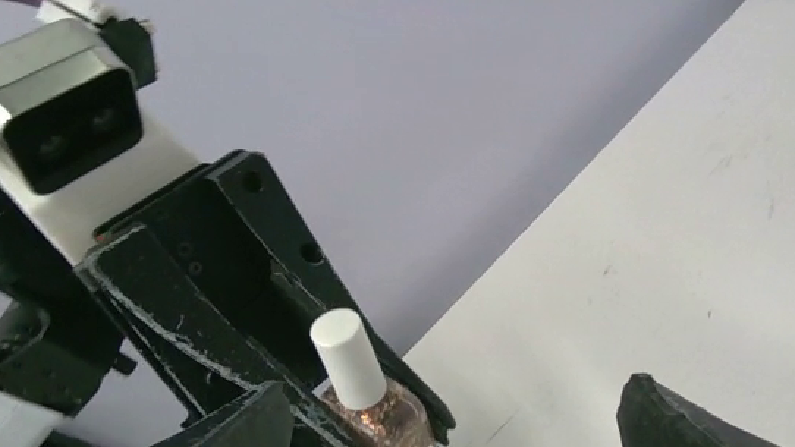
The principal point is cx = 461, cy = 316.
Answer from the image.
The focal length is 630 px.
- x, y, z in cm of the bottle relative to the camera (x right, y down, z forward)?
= -2.6, 3.0, 20.2
